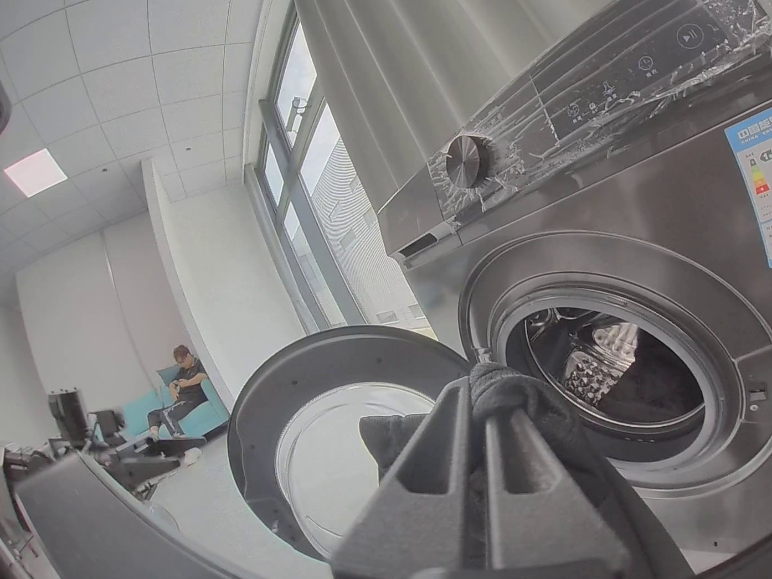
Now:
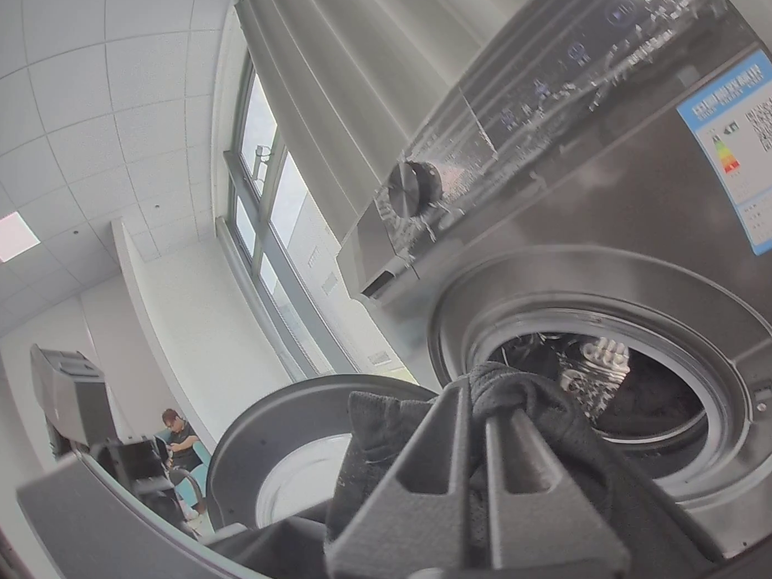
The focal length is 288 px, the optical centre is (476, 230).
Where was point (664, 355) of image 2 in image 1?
[677, 343]
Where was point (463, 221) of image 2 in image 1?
[514, 198]
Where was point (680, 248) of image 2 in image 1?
[706, 251]
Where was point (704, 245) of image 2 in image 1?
[727, 252]
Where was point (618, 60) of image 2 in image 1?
[681, 79]
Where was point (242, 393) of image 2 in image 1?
[254, 336]
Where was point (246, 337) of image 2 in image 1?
[264, 282]
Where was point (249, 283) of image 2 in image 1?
[272, 231]
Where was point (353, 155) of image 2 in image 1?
[393, 117]
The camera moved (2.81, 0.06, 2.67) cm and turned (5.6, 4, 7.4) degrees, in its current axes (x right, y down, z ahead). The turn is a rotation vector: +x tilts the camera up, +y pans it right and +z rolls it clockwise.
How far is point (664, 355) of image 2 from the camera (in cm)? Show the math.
Match in image 1: (677, 343)
Lens distortion: too large to triangulate
Depth by eye ≈ 20.7 cm
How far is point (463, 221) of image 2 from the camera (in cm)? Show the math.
Match in image 1: (514, 198)
Lens distortion: small
Corrected for the turn = (514, 198) rotated by (-5.6, -4, -7.4) degrees = (491, 223)
Shift in x = 491 - 463 = 28 px
Pixels from centre = 491 - 476 = 15 px
Depth = (focal length * move right - pixels from centre * move ahead) / shift = (288 * 2.81 - 15 * 2.67) / 28 = (809.28 - 40.05) / 28 = 769.23 / 28 = 27.5 cm
